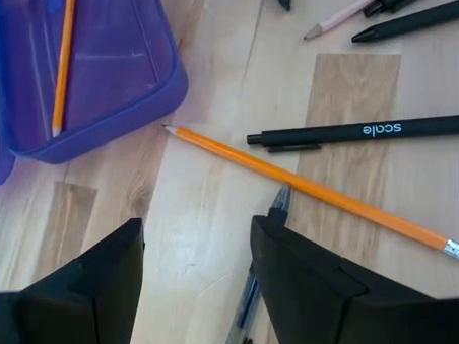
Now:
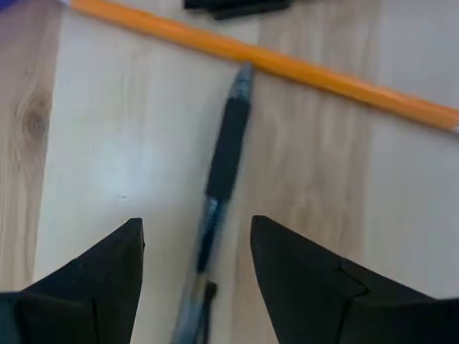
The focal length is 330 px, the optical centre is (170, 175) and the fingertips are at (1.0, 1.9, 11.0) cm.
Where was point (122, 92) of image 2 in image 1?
[200, 193]
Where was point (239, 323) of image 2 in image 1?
out of view
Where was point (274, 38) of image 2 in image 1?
[308, 169]
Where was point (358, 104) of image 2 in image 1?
[368, 221]
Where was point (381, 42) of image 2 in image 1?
[387, 180]
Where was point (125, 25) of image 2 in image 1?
[208, 150]
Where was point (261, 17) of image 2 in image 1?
[300, 155]
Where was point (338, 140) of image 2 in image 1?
[352, 245]
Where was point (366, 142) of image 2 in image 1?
[373, 250]
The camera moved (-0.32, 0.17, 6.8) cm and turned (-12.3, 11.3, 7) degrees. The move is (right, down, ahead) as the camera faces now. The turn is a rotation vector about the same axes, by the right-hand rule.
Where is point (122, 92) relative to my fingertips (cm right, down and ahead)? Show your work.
In image 1: (200, 193)
Lens distortion: small
Corrected for the turn = (200, 193) rotated by (12.3, -11.3, -7) degrees = (132, 122)
Disparity in y = 122 - 92 = 30 px
Pixels from centre = 122 - 175 = -53 px
Depth = (focal length * move down - pixels from centre * move ahead) / disparity = (330 * 0.17 - (-53) * 6.8) / 30 = (56.1 - (-360.4)) / 30 = 416.5 / 30 = 13.9 cm
Right of the camera = (x - centre x) * depth / focal length = (122 - 170) * 13.9 / 330 = -2.0 cm
Down from the camera = (y - centre y) * depth / focal length = (92 - 175) * 13.9 / 330 = -3.5 cm
Offset = (right, down, depth) - fingertips = (-2.0, -3.5, 13.9) - (1.0, 1.9, 11.0) = (-3.0, -5.4, 2.9) cm
Between the fingers? no
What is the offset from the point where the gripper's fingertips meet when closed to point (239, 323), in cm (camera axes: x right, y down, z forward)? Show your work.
In image 1: out of view, so can't triangulate
Depth: about 13.3 cm
Right of the camera = (x - centre x) * depth / focal length = (239 - 170) * 13.3 / 330 = 2.8 cm
Down from the camera = (y - centre y) * depth / focal length = (323 - 175) * 13.3 / 330 = 6.0 cm
Offset = (right, down, depth) - fingertips = (2.8, 6.0, 13.3) - (1.0, 1.9, 11.0) = (1.8, 4.1, 2.3) cm
Between the fingers? no
